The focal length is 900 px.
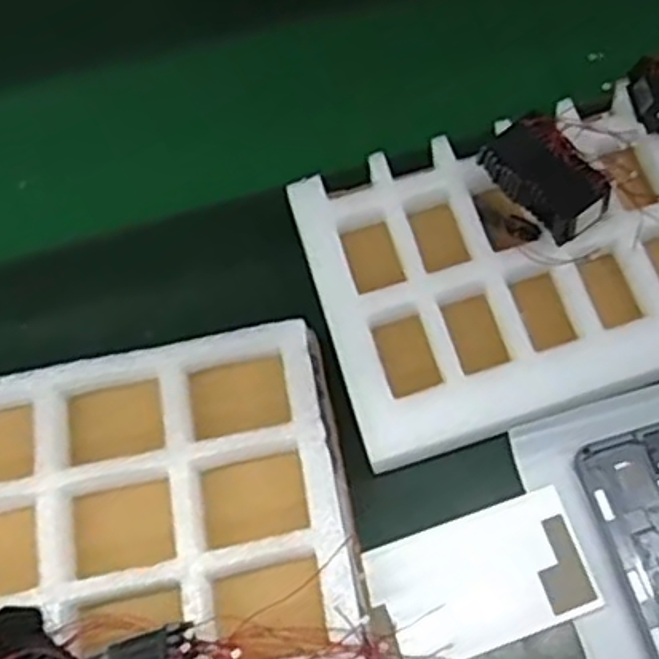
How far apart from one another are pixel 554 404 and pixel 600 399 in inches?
0.87

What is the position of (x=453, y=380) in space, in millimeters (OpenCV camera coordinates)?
(58, 23, 411)

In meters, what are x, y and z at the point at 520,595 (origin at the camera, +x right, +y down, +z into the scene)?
(0.085, 0.116, 0.389)

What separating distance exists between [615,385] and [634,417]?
1.7cm

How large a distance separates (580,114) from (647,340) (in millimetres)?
127

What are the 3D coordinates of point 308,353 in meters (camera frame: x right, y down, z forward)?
(-0.008, 0.011, 0.419)

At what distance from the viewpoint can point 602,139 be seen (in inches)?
16.91

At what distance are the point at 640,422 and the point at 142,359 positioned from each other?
0.763 feet

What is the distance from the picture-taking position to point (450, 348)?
41.6 centimetres

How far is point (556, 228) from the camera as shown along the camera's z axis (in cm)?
41.8

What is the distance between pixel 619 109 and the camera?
1.523ft

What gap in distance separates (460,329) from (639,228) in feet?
0.33

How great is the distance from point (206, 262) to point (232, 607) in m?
0.17

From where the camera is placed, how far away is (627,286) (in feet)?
1.43

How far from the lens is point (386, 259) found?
46.1cm

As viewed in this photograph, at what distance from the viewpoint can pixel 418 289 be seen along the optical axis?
0.43 m

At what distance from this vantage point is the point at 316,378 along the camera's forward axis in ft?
1.40

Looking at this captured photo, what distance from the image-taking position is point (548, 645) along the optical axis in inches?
14.88
